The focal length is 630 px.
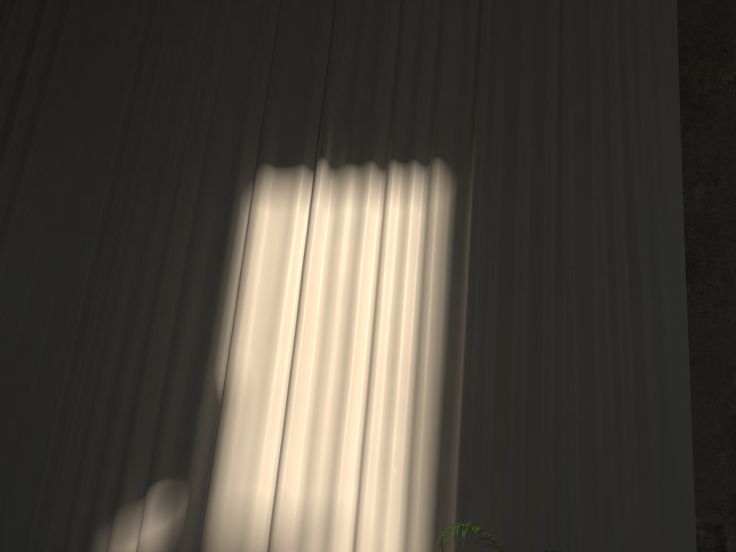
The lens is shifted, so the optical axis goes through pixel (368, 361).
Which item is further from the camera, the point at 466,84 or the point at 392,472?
the point at 466,84

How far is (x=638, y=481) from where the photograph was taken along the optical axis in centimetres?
443

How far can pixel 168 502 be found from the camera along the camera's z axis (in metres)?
5.15

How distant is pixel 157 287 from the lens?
570cm

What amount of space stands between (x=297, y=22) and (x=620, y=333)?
4271 mm

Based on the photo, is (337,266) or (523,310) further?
(337,266)

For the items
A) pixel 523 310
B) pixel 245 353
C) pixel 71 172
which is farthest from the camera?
pixel 71 172

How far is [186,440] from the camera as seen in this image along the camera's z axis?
5.23 meters

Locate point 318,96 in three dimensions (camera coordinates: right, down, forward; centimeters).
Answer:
(-46, -247, 588)

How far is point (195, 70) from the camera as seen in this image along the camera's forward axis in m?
6.30

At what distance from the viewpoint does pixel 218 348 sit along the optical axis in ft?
17.8

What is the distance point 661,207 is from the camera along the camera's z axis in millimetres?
4904

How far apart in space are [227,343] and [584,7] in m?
4.25

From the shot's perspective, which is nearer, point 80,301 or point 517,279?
point 517,279

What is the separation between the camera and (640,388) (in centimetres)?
457

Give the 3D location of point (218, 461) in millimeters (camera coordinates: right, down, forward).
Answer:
(-1203, 800, 5071)

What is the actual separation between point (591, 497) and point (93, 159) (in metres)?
5.51

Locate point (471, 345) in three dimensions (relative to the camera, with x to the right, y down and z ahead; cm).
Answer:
(80, -12, 487)

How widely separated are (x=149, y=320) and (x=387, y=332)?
2.18m

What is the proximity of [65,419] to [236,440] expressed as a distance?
1656 millimetres

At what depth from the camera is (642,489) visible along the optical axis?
441cm

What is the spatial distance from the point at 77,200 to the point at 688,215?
5499mm

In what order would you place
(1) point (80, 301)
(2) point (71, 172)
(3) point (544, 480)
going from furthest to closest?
(2) point (71, 172)
(1) point (80, 301)
(3) point (544, 480)
